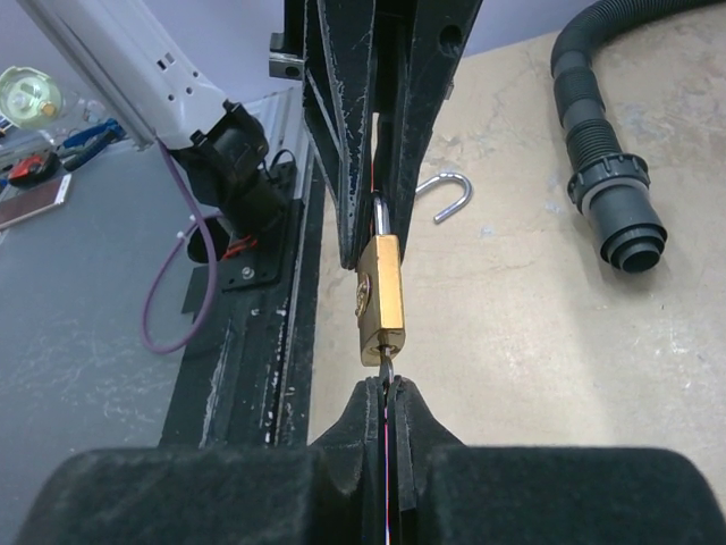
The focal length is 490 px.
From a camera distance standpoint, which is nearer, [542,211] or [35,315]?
[542,211]

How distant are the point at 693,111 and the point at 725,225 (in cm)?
16.1

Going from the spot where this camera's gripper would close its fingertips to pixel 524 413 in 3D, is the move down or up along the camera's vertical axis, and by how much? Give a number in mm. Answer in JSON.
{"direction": "down", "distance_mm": 71}

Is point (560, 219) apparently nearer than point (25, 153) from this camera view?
Yes

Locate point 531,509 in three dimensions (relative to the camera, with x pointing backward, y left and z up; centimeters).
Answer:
(-3.0, -1.1, -1.5)

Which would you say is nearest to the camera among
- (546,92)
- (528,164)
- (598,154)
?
(598,154)

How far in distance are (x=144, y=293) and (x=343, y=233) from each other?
1.624 ft

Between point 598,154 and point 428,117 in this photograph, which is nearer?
point 428,117

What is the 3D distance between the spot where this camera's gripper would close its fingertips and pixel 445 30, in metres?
0.118

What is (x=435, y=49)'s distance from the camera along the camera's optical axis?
0.520 ft

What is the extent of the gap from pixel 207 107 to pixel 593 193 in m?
0.365

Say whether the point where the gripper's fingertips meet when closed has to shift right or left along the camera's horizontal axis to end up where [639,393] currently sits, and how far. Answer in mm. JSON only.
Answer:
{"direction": "right", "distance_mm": 196}

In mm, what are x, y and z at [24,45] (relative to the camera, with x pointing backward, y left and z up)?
(-905, 595, 399)

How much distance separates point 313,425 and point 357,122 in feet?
1.054

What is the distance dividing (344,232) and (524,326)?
0.925 ft

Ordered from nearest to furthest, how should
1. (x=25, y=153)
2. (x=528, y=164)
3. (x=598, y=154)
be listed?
(x=598, y=154) < (x=528, y=164) < (x=25, y=153)

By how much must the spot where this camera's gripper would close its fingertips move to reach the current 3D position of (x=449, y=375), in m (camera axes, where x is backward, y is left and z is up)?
(-0.264, -0.066, -0.049)

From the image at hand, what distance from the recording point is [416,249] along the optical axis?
0.509 meters

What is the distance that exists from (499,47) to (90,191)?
66.8cm

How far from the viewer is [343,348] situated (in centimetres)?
46.5

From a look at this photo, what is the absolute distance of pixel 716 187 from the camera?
42.8 cm

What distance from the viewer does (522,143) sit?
55.2cm

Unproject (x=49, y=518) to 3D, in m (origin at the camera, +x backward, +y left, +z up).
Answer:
(-0.032, 0.020, -0.015)

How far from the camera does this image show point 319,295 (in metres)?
0.516

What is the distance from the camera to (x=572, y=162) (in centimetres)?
46.1

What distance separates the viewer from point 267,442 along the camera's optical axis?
42.9 cm

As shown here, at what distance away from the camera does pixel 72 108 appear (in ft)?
3.164
